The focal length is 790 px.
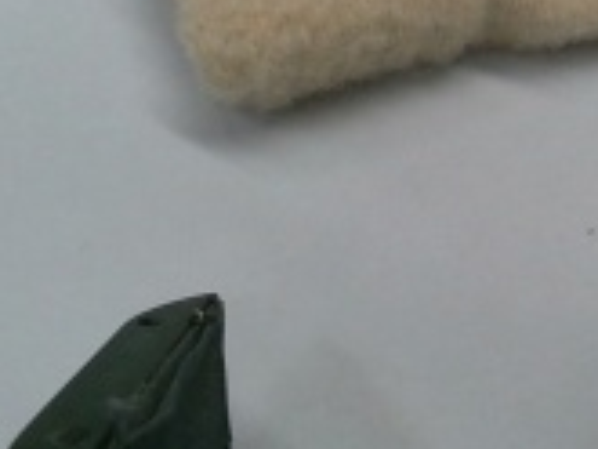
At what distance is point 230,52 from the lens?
13.0 centimetres

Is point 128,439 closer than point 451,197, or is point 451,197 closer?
point 128,439

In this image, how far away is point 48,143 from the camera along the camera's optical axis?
0.479 feet

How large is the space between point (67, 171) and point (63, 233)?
1.3 centimetres

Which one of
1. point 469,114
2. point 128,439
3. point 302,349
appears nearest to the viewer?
point 128,439

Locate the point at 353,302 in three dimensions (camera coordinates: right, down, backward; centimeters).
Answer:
(0.8, 1.2, -11.7)

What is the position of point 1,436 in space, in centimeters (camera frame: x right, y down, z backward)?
(-4.0, 2.9, -11.2)

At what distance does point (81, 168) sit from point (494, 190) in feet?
0.229

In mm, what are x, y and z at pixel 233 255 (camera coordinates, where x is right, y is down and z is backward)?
(-10, 5, -126)

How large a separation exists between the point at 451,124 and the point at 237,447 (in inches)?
2.61

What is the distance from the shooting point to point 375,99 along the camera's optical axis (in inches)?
5.61

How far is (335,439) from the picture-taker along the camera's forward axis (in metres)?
0.105

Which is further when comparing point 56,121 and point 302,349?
point 56,121

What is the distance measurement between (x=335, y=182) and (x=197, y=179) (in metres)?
0.023

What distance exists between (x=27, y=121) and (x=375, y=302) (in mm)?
74

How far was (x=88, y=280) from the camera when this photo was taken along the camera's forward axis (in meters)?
0.127

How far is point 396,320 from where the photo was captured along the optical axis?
11.4 centimetres

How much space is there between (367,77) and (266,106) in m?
0.021

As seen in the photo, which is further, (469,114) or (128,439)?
(469,114)

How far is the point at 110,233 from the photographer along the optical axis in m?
0.132

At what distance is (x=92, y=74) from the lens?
15.6 cm

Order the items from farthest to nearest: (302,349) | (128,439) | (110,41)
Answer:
(110,41) > (302,349) > (128,439)

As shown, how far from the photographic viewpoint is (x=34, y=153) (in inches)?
5.70
